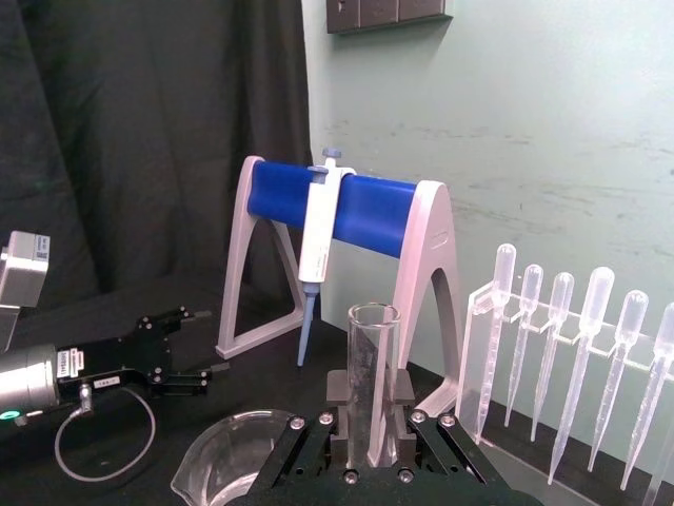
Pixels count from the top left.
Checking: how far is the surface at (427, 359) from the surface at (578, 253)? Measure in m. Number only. 0.46
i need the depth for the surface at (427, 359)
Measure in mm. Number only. 1007
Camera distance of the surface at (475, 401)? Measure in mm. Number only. 394
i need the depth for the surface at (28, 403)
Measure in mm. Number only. 348
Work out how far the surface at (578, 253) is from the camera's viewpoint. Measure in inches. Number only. 26
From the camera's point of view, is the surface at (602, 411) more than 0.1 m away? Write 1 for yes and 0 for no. 1
